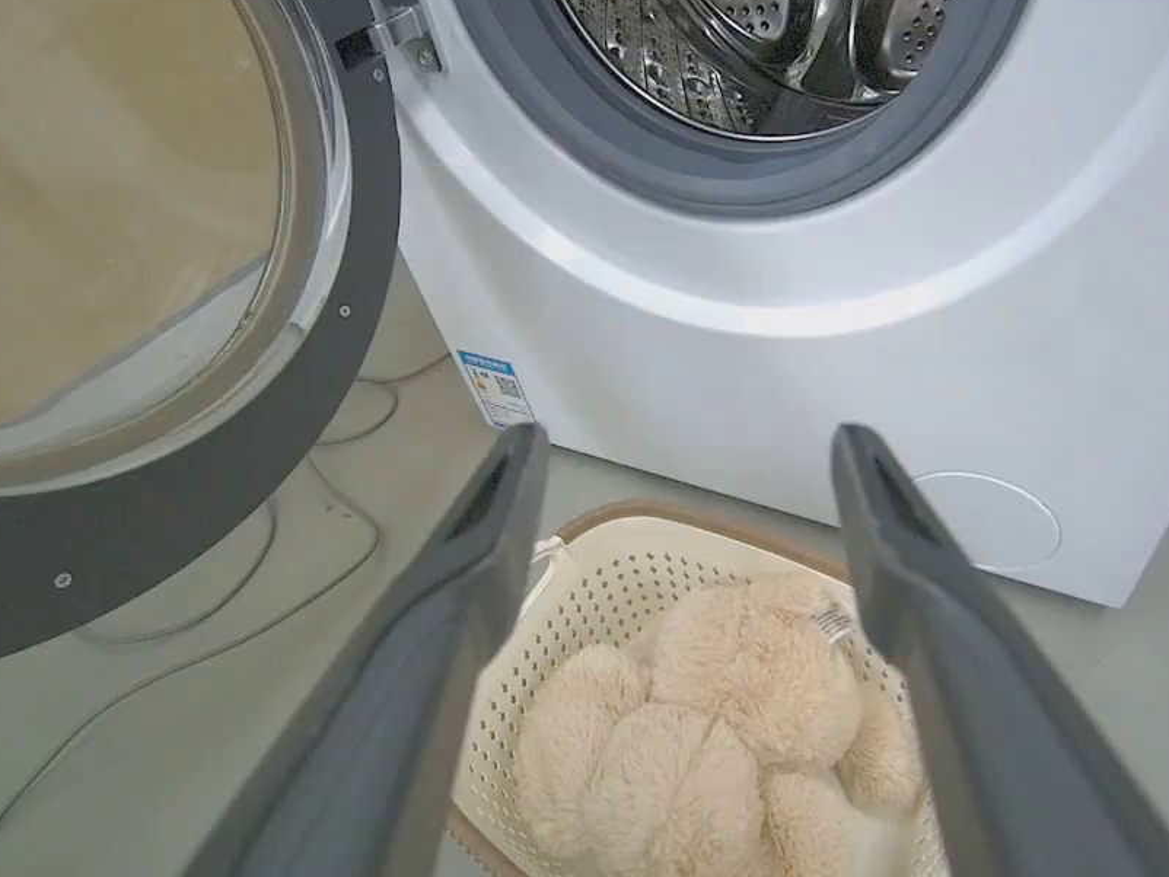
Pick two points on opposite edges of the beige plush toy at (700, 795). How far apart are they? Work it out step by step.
True span ≈ 20.0 cm
Opposite edges: (596, 858), (874, 692)
Apparent span = sqrt((874 - 596)^2 + (858 - 692)^2) = 324 px
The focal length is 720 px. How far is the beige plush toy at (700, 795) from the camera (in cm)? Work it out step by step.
Depth = focal length * true span / apparent span = 720 * 20.0 / 324 = 44.4 cm
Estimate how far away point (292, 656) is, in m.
0.652
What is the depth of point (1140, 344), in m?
0.375
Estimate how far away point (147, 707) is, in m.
0.635
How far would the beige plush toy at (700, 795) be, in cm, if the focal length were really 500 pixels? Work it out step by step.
Depth = focal length * true span / apparent span = 500 * 20.0 / 324 = 30.9 cm
